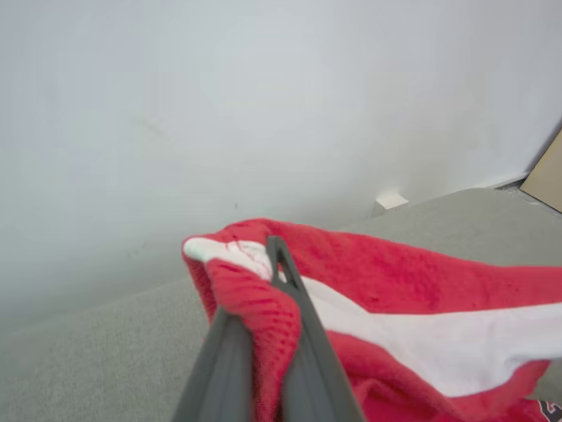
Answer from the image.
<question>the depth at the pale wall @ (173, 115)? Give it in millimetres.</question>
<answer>Around 420 millimetres</answer>
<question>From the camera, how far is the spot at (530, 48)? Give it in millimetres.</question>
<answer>Around 794 millimetres</answer>
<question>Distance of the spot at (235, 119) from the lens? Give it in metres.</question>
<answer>Around 0.476 metres</answer>
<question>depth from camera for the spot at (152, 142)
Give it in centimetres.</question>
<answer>Around 42.4 centimetres</answer>
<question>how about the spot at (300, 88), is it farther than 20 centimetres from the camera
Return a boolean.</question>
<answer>True</answer>
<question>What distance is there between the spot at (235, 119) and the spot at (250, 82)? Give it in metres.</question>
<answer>Around 0.060 metres</answer>
